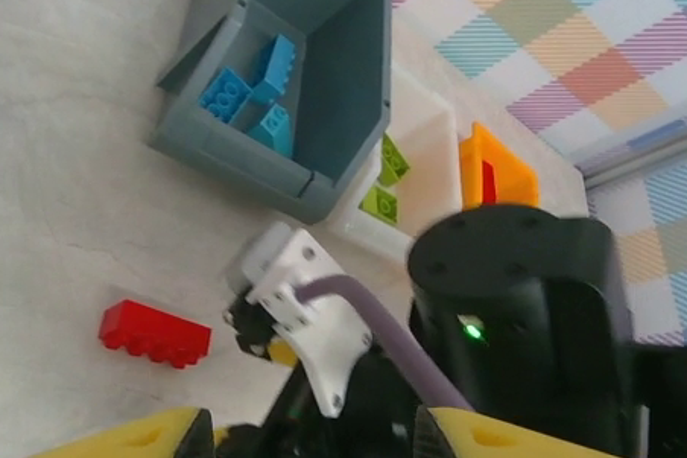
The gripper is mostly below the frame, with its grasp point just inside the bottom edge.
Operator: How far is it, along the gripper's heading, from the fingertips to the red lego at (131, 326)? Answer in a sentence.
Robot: Along the tool axis, the red lego at (131, 326) sits beyond the tool tip by 226 mm.
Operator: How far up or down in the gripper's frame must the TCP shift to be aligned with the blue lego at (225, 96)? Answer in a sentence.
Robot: In the tool frame, the vertical correction needed to align with the blue lego at (225, 96) is 56 mm down.
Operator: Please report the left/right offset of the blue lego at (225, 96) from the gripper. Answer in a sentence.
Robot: The arm's lateral step to align the jaws with the blue lego at (225, 96) is 69 mm left.
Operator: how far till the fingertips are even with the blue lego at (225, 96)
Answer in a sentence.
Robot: Measured along the approach axis, the fingertips are short of the blue lego at (225, 96) by 412 mm.
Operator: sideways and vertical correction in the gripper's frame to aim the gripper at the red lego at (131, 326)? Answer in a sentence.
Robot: To line the gripper up with the red lego at (131, 326) in its own frame, it should move 108 mm left and 147 mm down.
